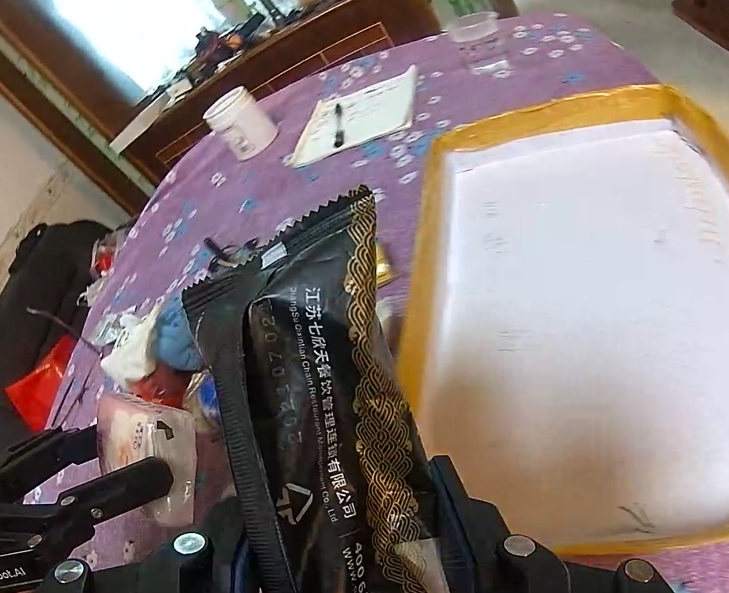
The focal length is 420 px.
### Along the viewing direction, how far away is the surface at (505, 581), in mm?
63 millimeters

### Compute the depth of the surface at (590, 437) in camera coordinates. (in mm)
179 millimeters

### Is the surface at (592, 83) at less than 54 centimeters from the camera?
yes

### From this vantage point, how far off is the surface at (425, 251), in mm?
271 millimeters

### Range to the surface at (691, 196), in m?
0.223 meters

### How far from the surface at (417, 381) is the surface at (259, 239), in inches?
11.8 inches

